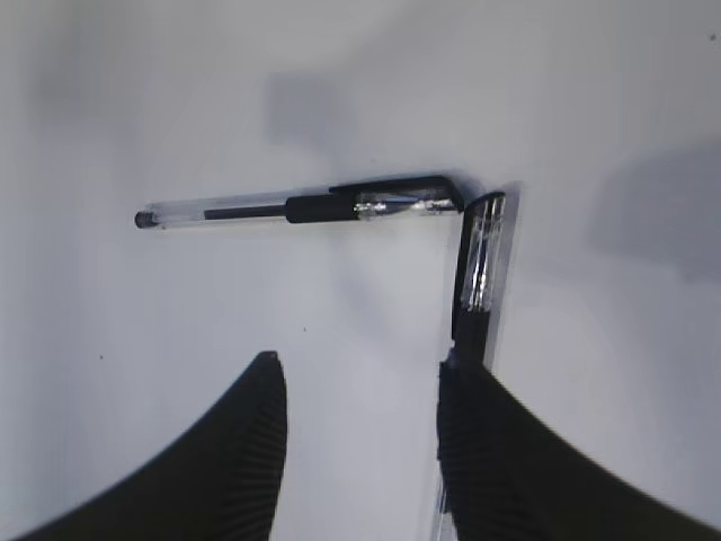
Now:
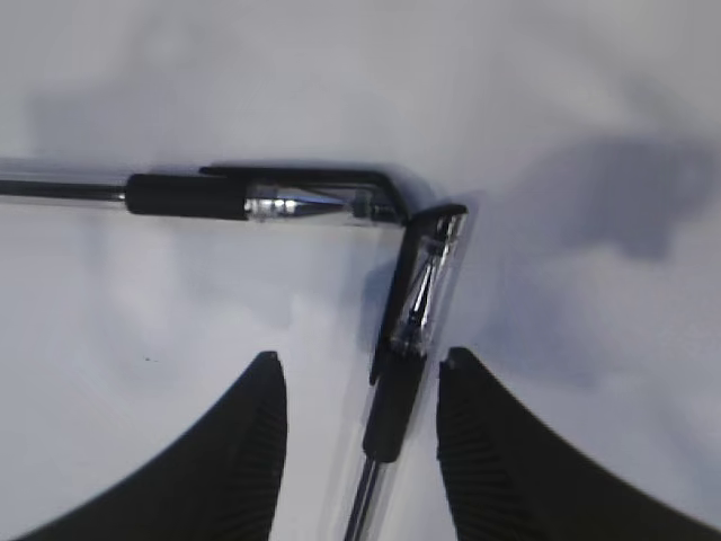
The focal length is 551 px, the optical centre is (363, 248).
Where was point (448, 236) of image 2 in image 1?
[493, 215]
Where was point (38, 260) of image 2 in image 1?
[239, 262]
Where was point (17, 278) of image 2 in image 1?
[227, 275]
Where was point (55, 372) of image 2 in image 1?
[250, 339]
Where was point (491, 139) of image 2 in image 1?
[522, 141]
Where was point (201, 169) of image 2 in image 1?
[329, 189]
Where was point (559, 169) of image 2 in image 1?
[577, 157]
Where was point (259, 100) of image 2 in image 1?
[363, 138]
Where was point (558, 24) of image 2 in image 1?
[560, 51]
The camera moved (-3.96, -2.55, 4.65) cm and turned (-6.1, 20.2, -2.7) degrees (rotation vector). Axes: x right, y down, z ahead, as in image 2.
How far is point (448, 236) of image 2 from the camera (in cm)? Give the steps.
In image 1: (493, 215)
Lens distortion: small
With the camera's turn undone = (493, 215) rotated by (6.1, -20.2, 2.7) degrees = (299, 158)
Disparity in x = 299 - 448 = -149 px
Pixels from centre = 299 - 363 = -64 px
Depth = (focal length * move right - pixels from centre * move ahead) / disparity = (551 * (-3.96) - (-64) * 4.65) / (-149) = (-2181.96 - (-297.6)) / (-149) = -1884.36 / (-149) = 12.6 cm
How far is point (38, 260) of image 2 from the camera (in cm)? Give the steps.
In image 1: (239, 262)
Lens distortion: small
With the camera's turn undone = (239, 262) rotated by (6.1, -20.2, 2.7) degrees = (7, 188)
Disparity in y = 188 - 260 = -72 px
Pixels from centre = 188 - 248 = -60 px
Depth = (focal length * move down - pixels from centre * move ahead) / disparity = (551 * (-2.55) - (-60) * 4.65) / (-72) = (-1405.05 - (-279)) / (-72) = -1126.05 / (-72) = 15.6 cm
